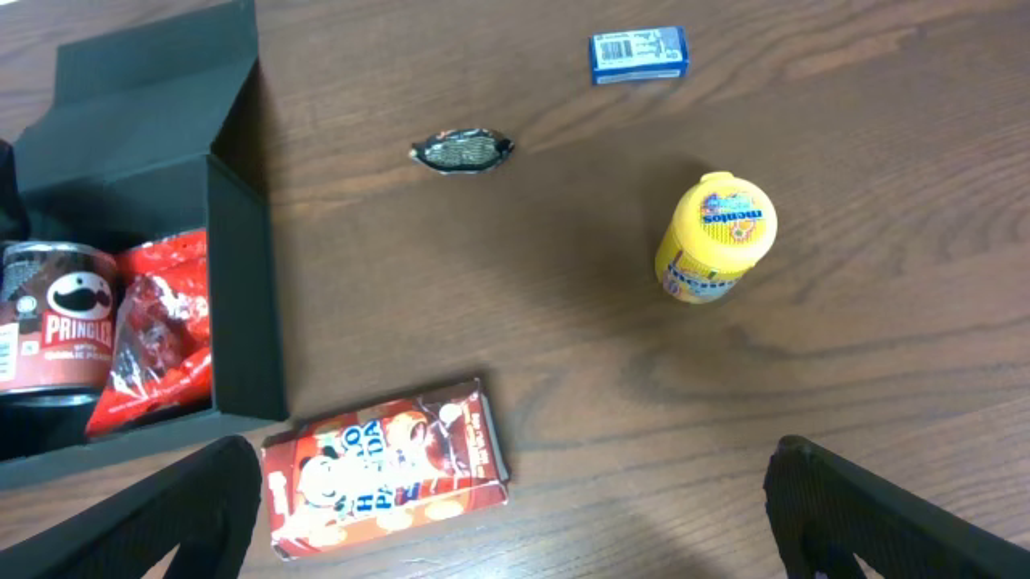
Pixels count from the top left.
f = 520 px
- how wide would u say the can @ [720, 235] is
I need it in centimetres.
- About 5.5 cm.
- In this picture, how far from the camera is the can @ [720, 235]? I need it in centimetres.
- About 29.2 cm.
